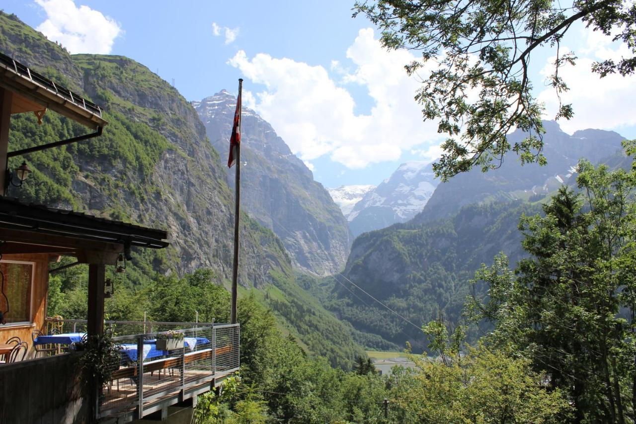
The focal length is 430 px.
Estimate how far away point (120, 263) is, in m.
8.344
